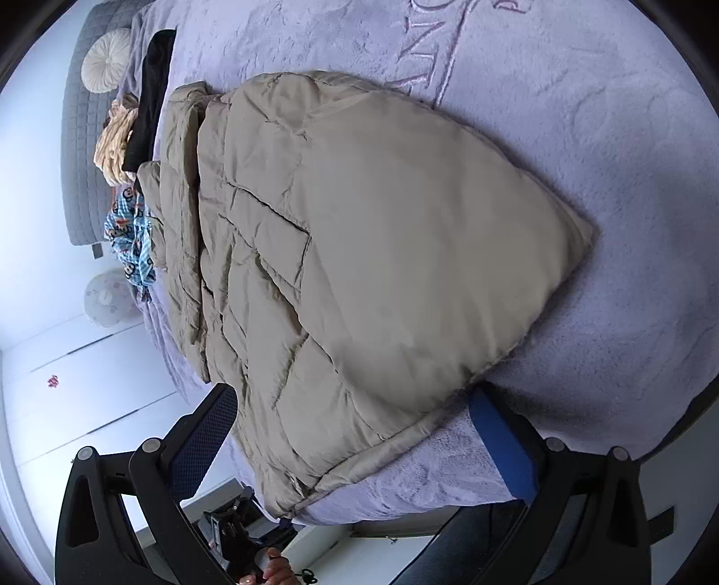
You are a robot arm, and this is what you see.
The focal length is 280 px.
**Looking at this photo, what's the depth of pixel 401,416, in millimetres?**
Roughly 113 millimetres.

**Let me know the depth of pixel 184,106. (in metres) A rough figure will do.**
Roughly 0.20 metres.

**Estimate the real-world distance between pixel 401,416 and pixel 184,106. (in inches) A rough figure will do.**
Looks like 13 inches.

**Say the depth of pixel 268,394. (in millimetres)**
The depth is 215 millimetres.

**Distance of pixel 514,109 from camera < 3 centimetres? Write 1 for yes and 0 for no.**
0

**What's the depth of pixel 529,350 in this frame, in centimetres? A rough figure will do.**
8 centimetres.

